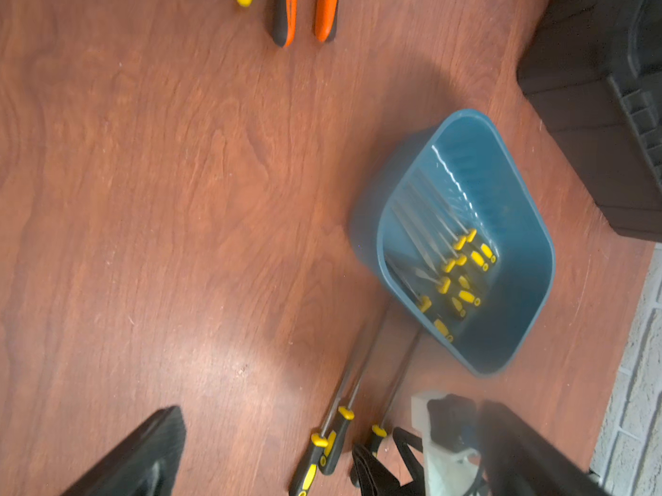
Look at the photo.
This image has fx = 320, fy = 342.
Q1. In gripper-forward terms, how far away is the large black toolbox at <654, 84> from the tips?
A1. about 0.261m

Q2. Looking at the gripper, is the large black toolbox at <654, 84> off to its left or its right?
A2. right

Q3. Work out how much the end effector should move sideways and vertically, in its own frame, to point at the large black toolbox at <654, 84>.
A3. right: 0.300m, up: 0.070m

